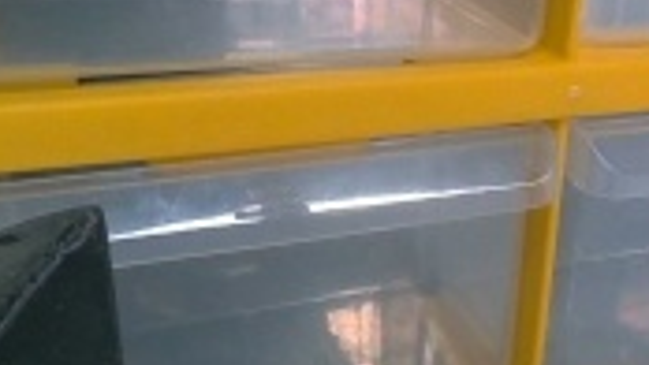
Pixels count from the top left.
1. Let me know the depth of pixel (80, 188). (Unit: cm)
14.1 cm
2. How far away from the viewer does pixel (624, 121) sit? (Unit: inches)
6.4 in
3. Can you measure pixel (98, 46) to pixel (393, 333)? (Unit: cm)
8.6 cm
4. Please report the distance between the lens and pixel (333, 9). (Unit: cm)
14.7 cm
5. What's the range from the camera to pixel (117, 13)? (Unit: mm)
139 mm
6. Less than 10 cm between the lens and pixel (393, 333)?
No
